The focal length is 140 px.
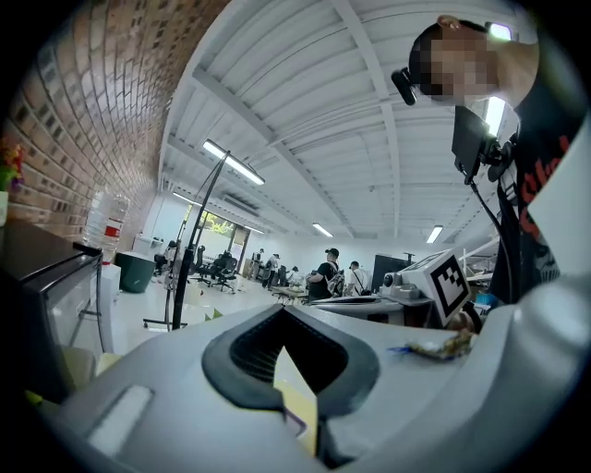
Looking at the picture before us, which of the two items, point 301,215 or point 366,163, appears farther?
point 301,215

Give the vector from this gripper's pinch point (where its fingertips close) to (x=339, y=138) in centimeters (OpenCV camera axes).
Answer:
(57.7, -134.8, 151.6)

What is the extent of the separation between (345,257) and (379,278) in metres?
1.982

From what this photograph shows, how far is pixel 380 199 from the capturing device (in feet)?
8.806

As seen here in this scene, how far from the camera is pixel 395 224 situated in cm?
313.0

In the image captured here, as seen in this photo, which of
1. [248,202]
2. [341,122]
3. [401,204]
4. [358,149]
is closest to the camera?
[341,122]

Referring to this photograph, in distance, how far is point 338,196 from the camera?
10.026ft

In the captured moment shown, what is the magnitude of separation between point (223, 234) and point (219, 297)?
2127 millimetres

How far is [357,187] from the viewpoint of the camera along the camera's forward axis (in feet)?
8.372

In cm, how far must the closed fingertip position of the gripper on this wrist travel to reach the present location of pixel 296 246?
447.2

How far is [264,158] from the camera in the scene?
2337 millimetres

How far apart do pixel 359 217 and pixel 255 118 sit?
3.445 m

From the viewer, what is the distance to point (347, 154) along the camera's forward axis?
187.4 cm

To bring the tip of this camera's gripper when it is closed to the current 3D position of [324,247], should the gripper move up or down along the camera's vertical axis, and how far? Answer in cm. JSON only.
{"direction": "down", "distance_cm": 39.0}

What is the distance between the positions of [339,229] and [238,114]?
12.871 feet

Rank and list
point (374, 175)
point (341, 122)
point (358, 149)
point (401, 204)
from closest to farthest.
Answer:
point (341, 122), point (358, 149), point (374, 175), point (401, 204)

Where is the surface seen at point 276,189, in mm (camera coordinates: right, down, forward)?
(-483, -1078, 3326)

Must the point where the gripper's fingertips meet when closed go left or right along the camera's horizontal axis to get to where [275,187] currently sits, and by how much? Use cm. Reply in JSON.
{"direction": "left", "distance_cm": 50.5}

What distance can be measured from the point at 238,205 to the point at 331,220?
2.932 metres

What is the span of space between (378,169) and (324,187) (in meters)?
1.183

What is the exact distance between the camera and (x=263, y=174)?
2783mm

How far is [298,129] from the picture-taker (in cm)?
148.9

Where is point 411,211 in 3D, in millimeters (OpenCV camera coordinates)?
(2701, -524, 2694)

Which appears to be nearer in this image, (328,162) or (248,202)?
(328,162)

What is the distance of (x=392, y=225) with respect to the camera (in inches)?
144.70

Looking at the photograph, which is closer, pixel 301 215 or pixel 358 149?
pixel 358 149

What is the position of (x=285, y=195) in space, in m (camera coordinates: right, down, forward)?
(-0.267, -0.984, 3.508)
